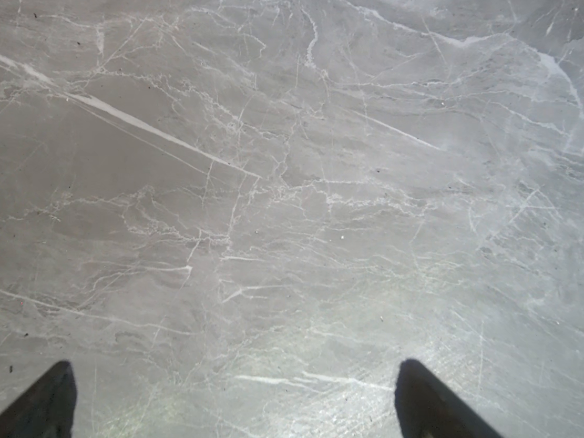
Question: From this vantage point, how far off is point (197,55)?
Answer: 22.4 cm

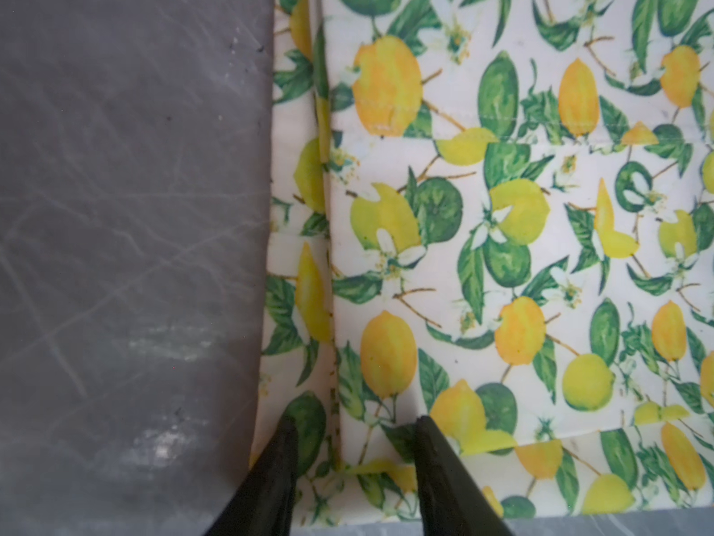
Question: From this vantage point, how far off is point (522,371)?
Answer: 10.9 cm

